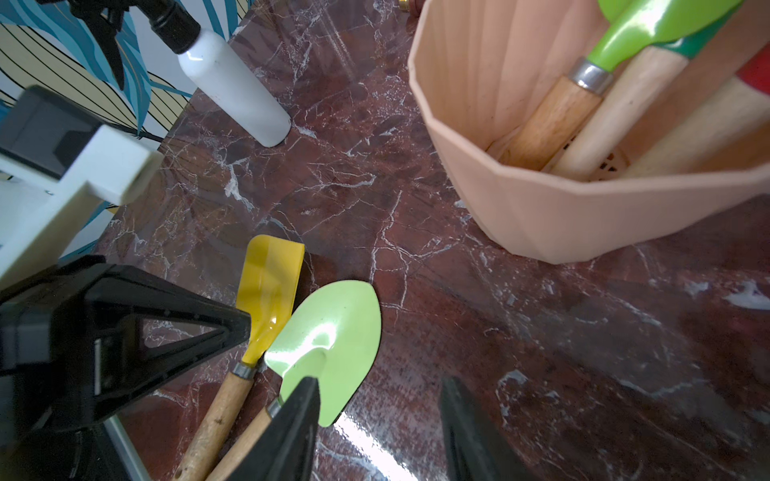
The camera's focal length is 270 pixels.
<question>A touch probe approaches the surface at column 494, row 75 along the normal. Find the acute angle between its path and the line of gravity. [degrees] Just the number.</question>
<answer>83</answer>
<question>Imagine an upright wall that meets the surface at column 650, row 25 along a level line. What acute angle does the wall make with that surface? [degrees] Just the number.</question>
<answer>31</answer>
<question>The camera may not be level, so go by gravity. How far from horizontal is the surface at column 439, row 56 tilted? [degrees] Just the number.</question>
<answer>84</answer>
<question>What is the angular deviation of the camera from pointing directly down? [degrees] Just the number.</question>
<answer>29</answer>
